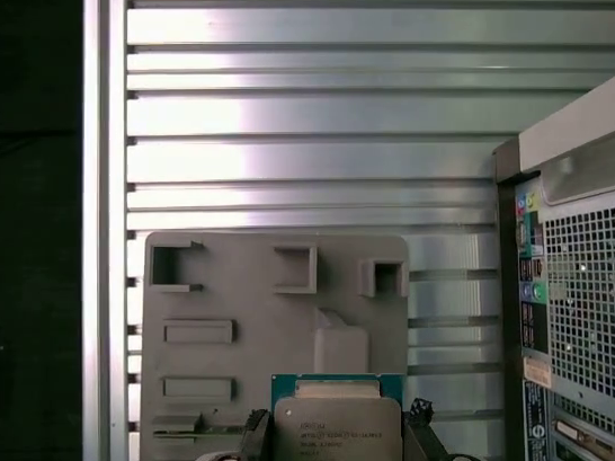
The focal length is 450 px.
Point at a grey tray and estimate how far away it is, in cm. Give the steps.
Position in the image: (243, 303)
Edge pixels: (140, 346), (406, 353)
Size in pixels = √((406 - 140)² + (353 - 346)²) = 266 px
Physical size ≈ 21.9 cm
Distance = focal length × physical size / size in pixels = 450 × 21.9 / 266 = 37.0 cm
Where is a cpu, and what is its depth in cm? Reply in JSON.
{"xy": [337, 458], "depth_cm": 14.7}
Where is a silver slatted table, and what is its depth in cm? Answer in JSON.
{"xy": [288, 88], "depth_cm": 38.3}
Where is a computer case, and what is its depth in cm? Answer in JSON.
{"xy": [593, 313], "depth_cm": 27.8}
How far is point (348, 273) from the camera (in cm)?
37.2
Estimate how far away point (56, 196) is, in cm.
120.7
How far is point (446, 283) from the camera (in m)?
0.381
